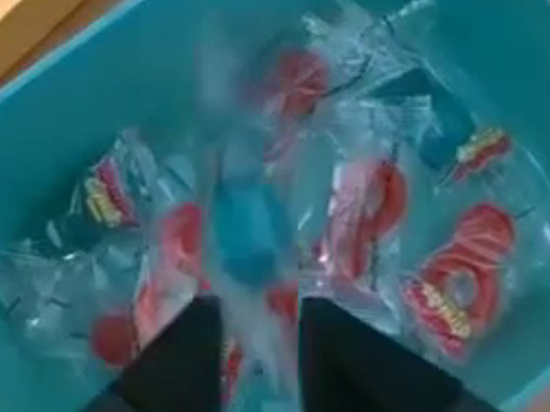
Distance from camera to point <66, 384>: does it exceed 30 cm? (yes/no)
No
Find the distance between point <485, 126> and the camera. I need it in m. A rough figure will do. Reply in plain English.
In this image, the depth of point <485, 126> is roughly 0.25 m.
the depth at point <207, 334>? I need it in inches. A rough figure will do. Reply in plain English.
Point <207, 334> sits 4 in from the camera.
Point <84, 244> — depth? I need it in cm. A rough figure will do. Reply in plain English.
Point <84, 244> lies at roughly 22 cm from the camera.
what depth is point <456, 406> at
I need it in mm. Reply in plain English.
From the lens, point <456, 406> is about 72 mm away.
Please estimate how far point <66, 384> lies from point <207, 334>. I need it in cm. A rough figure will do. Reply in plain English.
Straight-line distance, point <66, 384> to point <207, 334>: 16 cm.
